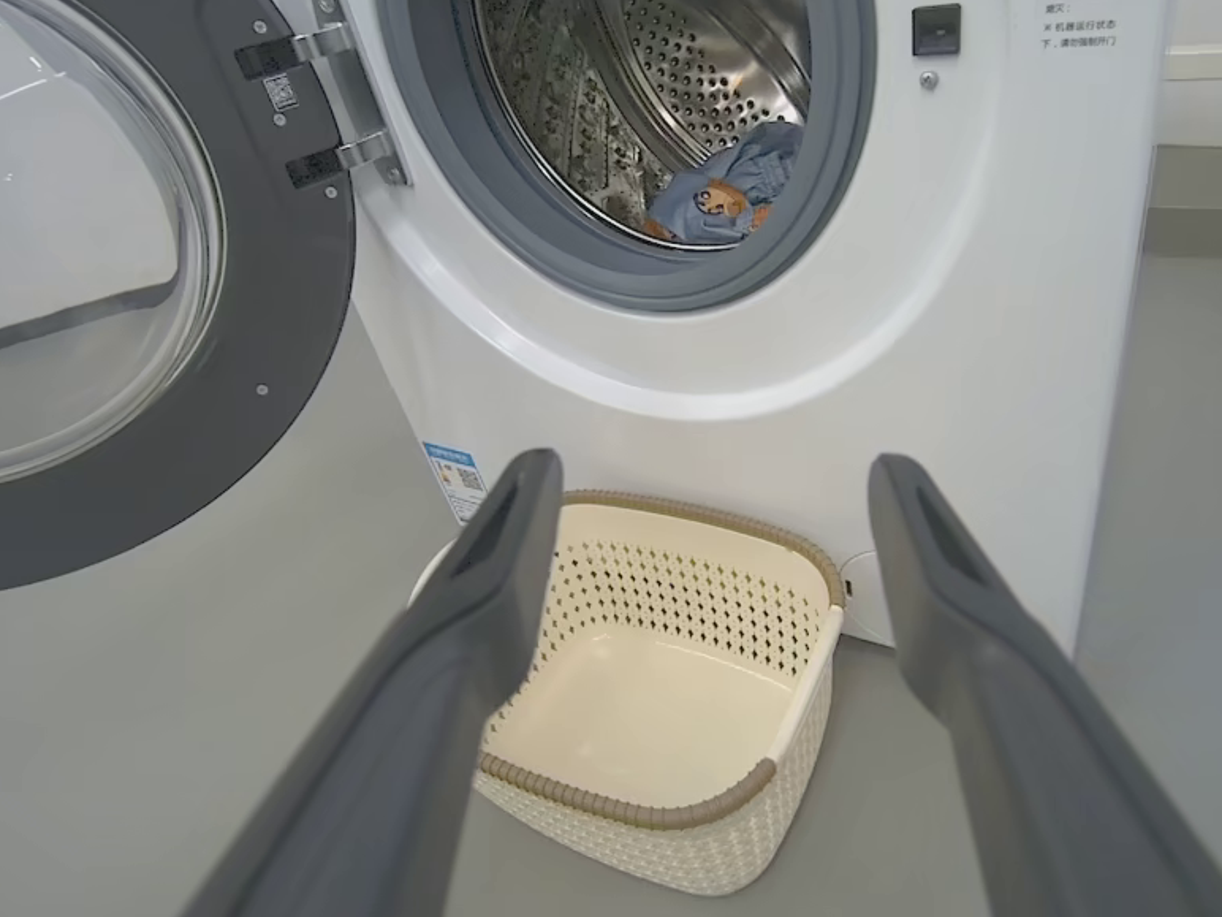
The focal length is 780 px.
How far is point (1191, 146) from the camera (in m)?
1.014
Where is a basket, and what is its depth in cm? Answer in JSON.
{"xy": [660, 726], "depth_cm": 56.7}
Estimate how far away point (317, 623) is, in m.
0.714
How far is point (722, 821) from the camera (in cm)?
36.5
